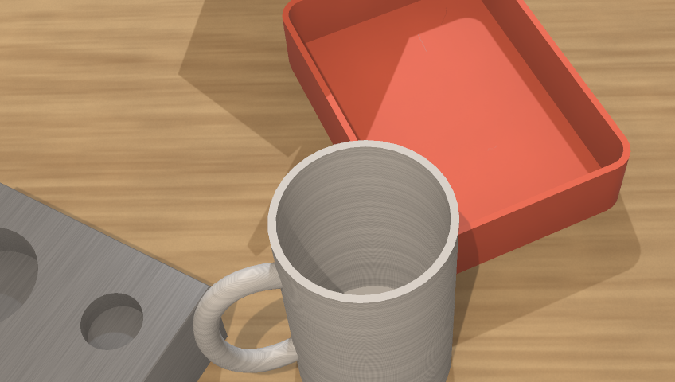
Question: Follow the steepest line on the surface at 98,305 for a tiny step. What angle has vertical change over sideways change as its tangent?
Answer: approximately 90°

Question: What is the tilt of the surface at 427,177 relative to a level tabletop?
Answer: approximately 90°

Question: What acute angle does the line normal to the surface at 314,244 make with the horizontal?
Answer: approximately 0°

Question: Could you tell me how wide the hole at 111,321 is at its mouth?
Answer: approximately 1.0 inches

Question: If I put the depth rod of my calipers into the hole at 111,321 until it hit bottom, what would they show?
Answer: approximately 0.5 inches

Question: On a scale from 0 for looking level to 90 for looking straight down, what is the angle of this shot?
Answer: approximately 56°

